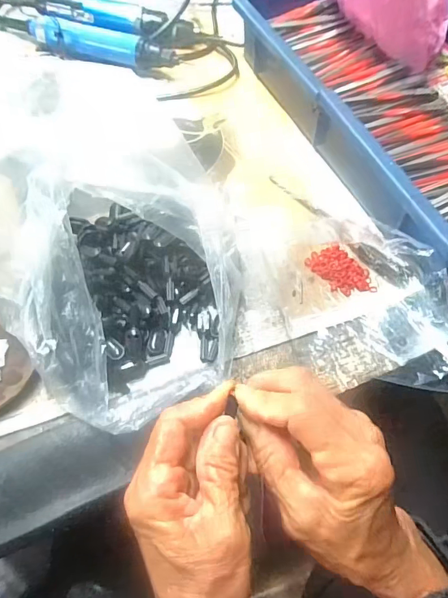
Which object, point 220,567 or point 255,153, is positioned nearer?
point 220,567

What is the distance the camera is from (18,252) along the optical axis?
1.067 feet

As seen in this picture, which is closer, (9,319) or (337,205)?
(9,319)

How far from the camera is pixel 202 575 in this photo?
0.600 feet

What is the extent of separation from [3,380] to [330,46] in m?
0.49

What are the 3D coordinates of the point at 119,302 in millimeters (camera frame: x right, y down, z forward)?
(-87, 3, 355)

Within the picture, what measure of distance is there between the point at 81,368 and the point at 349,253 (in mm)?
262

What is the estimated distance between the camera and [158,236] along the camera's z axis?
37.5cm

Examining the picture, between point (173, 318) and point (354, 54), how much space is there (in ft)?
1.20

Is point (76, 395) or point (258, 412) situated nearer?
point (258, 412)

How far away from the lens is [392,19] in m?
0.43

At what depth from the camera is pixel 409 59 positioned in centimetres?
46.3

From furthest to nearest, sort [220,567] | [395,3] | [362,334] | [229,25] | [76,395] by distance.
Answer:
[229,25], [395,3], [362,334], [76,395], [220,567]

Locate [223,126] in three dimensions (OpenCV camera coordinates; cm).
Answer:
(-0.1, -20.2, 49.7)

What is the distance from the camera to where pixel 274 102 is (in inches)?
20.14

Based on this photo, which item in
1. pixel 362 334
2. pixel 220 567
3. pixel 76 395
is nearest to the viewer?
pixel 220 567

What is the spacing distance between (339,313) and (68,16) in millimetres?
501

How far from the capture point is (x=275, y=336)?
36.4cm

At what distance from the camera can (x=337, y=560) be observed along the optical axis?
0.20 m

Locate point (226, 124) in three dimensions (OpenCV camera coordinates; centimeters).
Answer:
(0.3, -20.6, 49.9)

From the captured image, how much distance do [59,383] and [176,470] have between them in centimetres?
15.3

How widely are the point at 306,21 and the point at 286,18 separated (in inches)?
0.96

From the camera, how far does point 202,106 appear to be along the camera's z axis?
1.688ft
